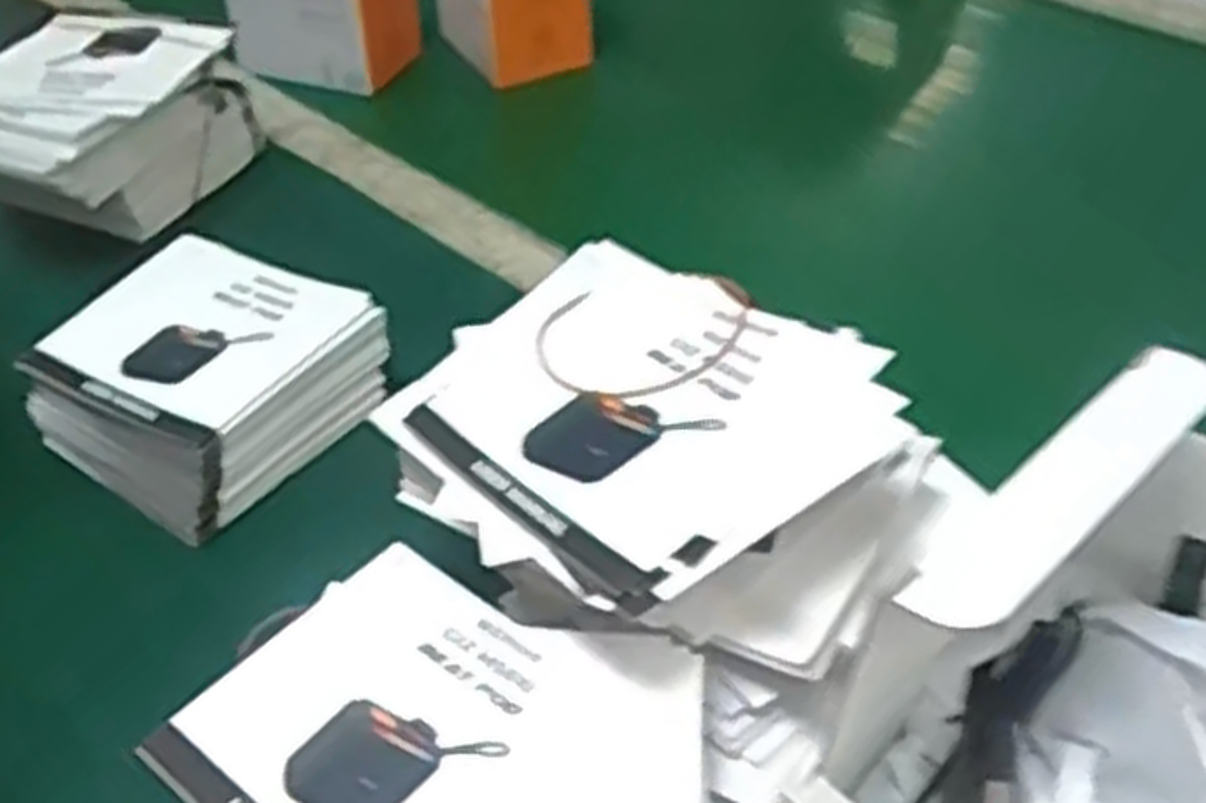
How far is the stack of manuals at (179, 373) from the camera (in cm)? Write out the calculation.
Edges: (100, 487), (355, 289)
Actual span ~ 13.3 cm
Span in pixels = sqrt((355 - 100)**2 + (487 - 289)**2) = 323 px
Focal length ~ 1300 px
Distance from the camera = focal length * actual span / span in pixels = 1300 * 13.3 / 323 = 53.5 cm
